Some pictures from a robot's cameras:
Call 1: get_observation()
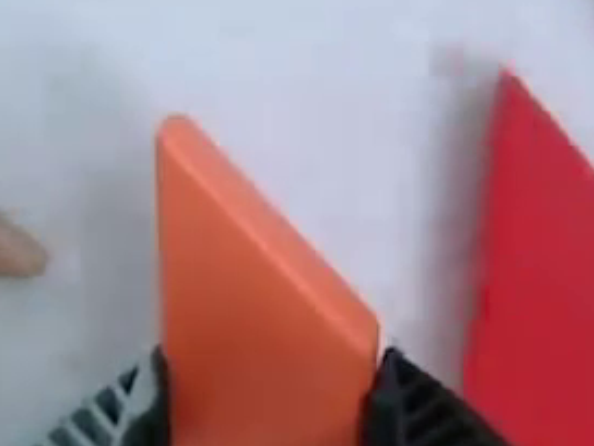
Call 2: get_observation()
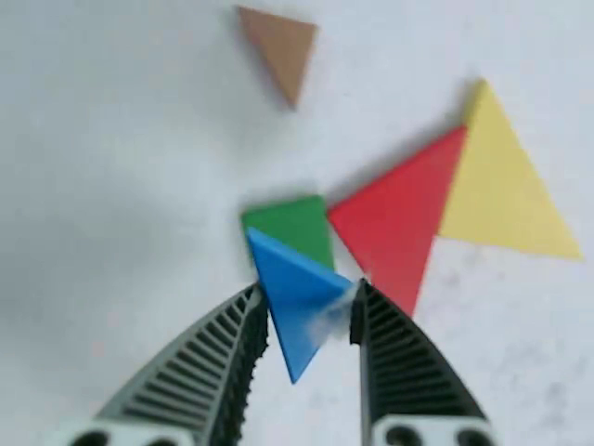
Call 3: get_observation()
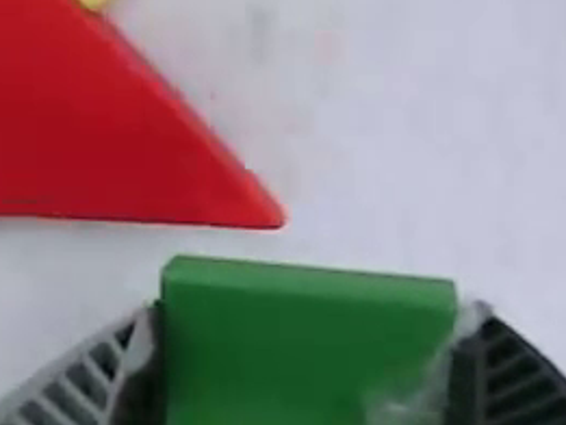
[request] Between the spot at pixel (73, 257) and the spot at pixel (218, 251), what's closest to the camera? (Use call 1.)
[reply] Going with the spot at pixel (218, 251).
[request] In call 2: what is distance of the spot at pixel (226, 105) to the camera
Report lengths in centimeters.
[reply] The depth is 16.8cm.
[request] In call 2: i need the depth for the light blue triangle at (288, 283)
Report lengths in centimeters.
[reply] Maybe 12.3cm.
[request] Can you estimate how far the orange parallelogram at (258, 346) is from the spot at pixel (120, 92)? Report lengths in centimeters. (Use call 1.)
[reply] Looks like 4.0cm.
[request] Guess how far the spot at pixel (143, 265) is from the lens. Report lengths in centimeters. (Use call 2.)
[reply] The camera is 18.1cm from the spot at pixel (143, 265).
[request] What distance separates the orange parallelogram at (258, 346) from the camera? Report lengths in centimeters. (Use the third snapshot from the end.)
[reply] Maybe 12.8cm.
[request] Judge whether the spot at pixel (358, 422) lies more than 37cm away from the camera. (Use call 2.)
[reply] no
